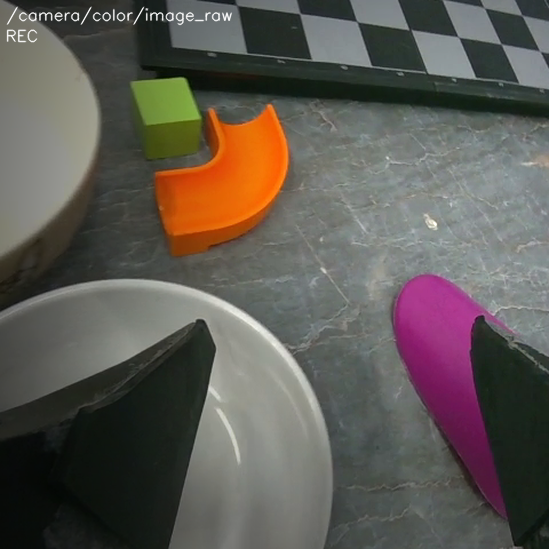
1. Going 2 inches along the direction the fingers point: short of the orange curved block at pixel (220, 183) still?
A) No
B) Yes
B) Yes
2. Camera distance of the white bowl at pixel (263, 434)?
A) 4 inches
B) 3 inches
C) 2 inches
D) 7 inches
D) 7 inches
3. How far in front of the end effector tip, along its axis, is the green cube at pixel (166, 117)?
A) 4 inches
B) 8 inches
A) 4 inches
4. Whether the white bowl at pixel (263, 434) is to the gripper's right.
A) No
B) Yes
A) No
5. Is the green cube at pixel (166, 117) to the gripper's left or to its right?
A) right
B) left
B) left
